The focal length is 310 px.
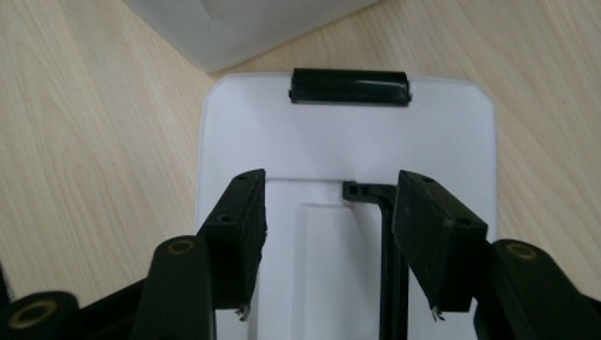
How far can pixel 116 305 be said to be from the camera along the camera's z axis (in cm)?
6.2

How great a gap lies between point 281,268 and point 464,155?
0.126 metres

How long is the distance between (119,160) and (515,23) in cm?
28.5

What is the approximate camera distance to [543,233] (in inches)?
8.02

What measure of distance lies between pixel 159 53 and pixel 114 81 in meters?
0.037

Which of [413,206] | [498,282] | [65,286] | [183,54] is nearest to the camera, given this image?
[498,282]

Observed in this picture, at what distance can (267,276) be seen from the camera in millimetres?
181

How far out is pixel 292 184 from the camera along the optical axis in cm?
18.1

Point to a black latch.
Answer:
(349, 87)

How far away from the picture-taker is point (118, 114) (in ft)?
0.685

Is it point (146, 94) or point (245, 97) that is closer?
point (245, 97)

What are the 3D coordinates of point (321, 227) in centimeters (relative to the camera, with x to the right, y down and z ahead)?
(1.2, 3.4, 18.0)

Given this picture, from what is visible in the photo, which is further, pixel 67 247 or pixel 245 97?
pixel 67 247

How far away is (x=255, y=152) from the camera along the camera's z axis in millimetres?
180

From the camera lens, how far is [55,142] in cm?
20.8

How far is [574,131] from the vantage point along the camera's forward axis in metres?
0.206

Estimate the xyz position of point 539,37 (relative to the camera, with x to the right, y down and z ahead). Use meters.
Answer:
(0.163, -0.090, 0.209)

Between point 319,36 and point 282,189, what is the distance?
0.109m
